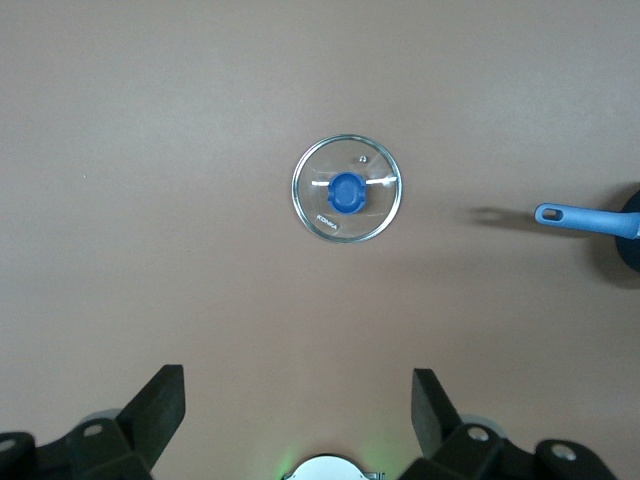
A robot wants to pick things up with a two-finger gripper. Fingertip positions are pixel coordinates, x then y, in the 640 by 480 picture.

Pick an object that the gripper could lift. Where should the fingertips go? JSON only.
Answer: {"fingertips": [[321, 200], [371, 184]]}

